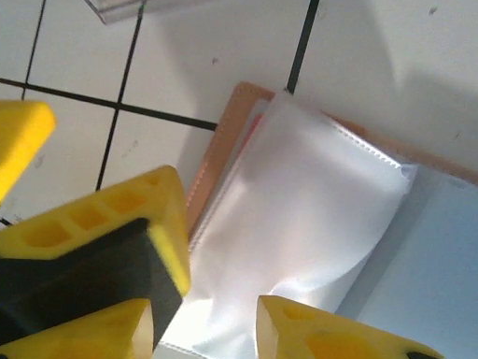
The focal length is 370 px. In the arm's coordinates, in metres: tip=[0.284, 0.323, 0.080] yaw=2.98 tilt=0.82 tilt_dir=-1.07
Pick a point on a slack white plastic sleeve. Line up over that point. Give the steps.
Slack white plastic sleeve: at (307, 205)
Where the gripper would land: (292, 286)
Offset right in the image ≈ 0.008 m
Offset up in the image ≈ 0.032 m
Image right, in the arm's axes = (cos(yaw), sin(yaw)) = (cos(2.98), sin(2.98)) = (-0.987, 0.161)
Image up, in the arm's axes = (-sin(yaw), cos(yaw)) = (-0.161, -0.987)
Move = offset right × image right + offset up × image up = 0.008 × (-0.987, 0.161) + 0.032 × (-0.161, -0.987) = (-0.013, -0.030) m
Goal = tip + move = (0.284, 0.323) + (-0.013, -0.030) = (0.271, 0.293) m
Length of the move = √((-0.013)² + (-0.030)²) = 0.033 m
Lined up to begin with (within 0.02 m)? 0.033 ≥ 0.02, so no
